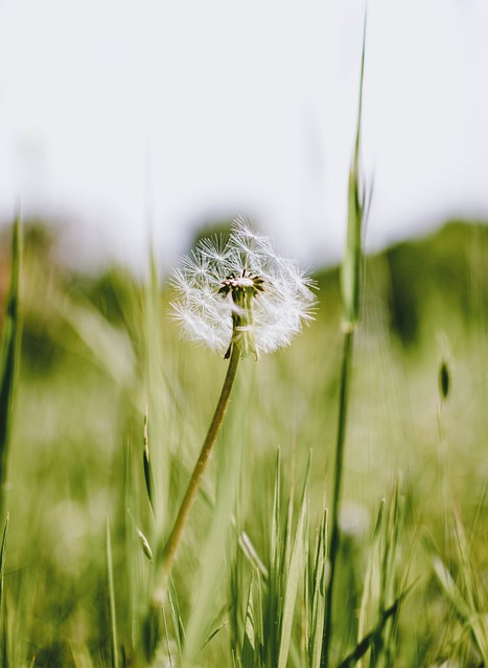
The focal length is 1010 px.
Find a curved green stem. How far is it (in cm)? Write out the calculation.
Location: (201, 464)
Endpoints: (163, 577), (238, 348)
Size in pixels = sqrt((238 - 163)^2 + (577 - 348)^2) = 241 px
Physical size: about 6.4 cm
Distance from the camera = focal length * physical size / size in pixels = 1010 * 6.4 / 241 = 26.8 cm
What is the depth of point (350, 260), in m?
0.289
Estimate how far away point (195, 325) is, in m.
0.321
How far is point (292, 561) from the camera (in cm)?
29.1
